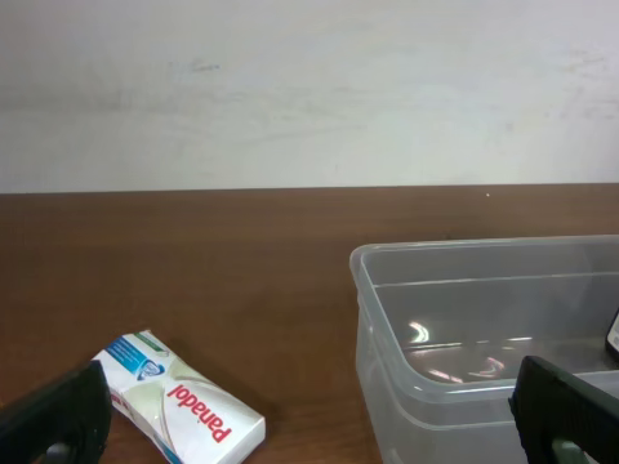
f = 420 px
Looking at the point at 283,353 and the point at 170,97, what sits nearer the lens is the point at 283,353.
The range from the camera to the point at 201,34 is 517mm.
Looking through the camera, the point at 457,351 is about 345mm away.
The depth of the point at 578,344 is 358mm.
